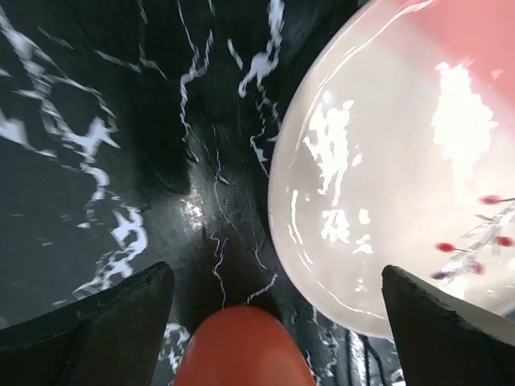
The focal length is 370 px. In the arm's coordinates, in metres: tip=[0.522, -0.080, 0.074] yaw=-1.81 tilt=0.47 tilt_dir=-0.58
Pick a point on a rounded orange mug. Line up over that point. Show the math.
Rounded orange mug: pixel (241, 379)
Going straight down, the gripper lands at: (267, 229)
Offset right in the picture ≈ -0.018 m
Offset up in the picture ≈ -0.050 m
Picture right, in the arm's axes = (cos(yaw), sin(yaw)) = (cos(-1.81), sin(-1.81)) = (-0.237, -0.972)
Picture up, in the arm's axes = (-sin(yaw), cos(yaw)) = (0.972, -0.237)
Move = offset right · picture right + offset up · picture up = -0.018 · (-0.237, -0.972) + (-0.050) · (0.972, -0.237) = (-0.044, 0.029) m
New position = tip + move = (0.522, -0.080) + (-0.044, 0.029) = (0.478, -0.051) m
Length of the move = √((-0.044)² + 0.029²) = 0.053 m
Lined up to begin with (within 0.02 m)? 0.053 ≥ 0.02, so no
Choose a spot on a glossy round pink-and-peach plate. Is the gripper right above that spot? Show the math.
Glossy round pink-and-peach plate: pixel (433, 174)
Going straight down, the gripper lands at: (267, 229)
Offset right in the picture ≈ 0.091 m
Offset up in the picture ≈ 0.023 m
Picture right, in the arm's axes = (cos(yaw), sin(yaw)) = (cos(-1.81), sin(-1.81)) = (-0.237, -0.972)
Picture up, in the arm's axes = (-sin(yaw), cos(yaw)) = (0.972, -0.237)
Move = offset right · picture right + offset up · picture up = 0.091 · (-0.237, -0.972) + 0.023 · (0.972, -0.237) = (0.001, -0.094) m
New position = tip + move = (0.522, -0.080) + (0.001, -0.094) = (0.523, -0.174) m
Length of the move = √(0.001² + (-0.094)²) = 0.094 m
Lined up (within 0.02 m)? 0.094 ≥ 0.02, so no
